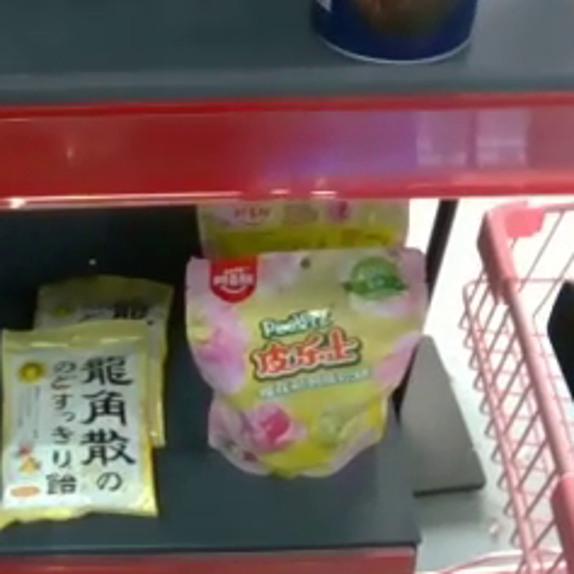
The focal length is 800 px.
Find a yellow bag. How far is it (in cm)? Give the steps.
Location: (73, 366)
Edges: (67, 327), (75, 516)
Apparent span = √((75 − 67)² + (516 − 327)²) = 189 px
True span ≈ 17.3 cm
Depth = focal length × true span ÷ apparent span = 800 × 17.3 ÷ 189 = 73.2 cm
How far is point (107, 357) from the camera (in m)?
0.712
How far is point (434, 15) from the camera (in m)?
0.296
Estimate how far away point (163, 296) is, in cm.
77.4
